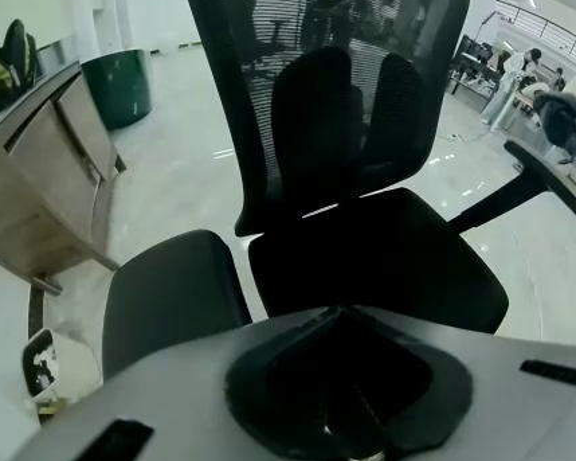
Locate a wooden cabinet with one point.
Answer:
[31, 183]

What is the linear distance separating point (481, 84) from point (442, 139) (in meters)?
2.743

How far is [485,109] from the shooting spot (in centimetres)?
201.3

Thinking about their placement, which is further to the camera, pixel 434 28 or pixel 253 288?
pixel 253 288

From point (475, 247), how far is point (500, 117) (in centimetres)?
286.6

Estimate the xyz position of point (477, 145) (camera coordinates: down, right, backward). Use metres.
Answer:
(-0.987, 2.189, -1.598)

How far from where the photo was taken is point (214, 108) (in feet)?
5.719

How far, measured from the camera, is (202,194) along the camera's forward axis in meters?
1.150

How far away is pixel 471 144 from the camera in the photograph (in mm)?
1600

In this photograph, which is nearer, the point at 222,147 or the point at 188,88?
the point at 222,147

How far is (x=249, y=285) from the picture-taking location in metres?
0.869

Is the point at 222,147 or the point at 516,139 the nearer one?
the point at 222,147

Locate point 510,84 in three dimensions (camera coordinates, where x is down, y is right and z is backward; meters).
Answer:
(-2.156, 3.144, -1.358)

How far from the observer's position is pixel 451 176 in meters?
1.260

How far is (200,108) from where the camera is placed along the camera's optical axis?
175.1 centimetres

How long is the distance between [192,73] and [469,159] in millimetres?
3747

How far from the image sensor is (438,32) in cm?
18.6

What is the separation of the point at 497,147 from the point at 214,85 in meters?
3.772
